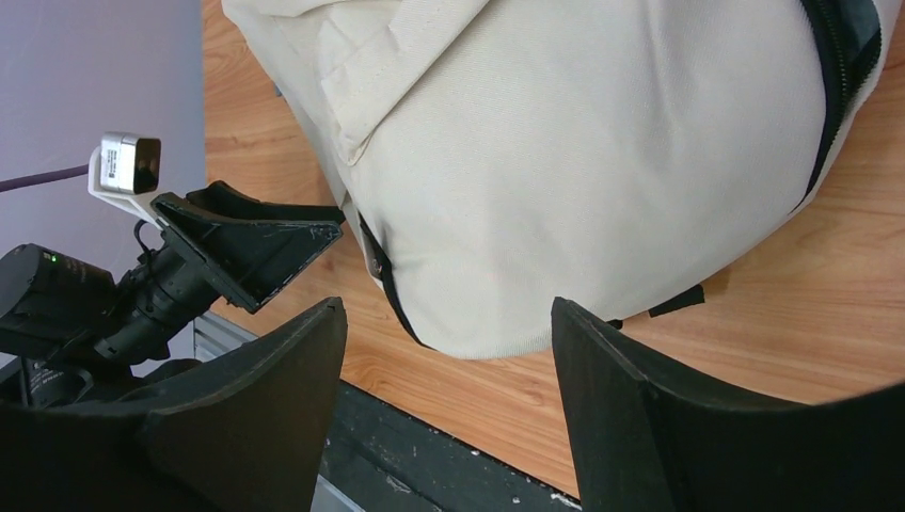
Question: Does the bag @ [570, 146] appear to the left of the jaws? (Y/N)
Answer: N.

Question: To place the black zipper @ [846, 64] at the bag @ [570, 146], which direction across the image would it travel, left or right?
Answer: Left.

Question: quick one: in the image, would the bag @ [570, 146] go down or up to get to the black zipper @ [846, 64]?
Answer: Up.

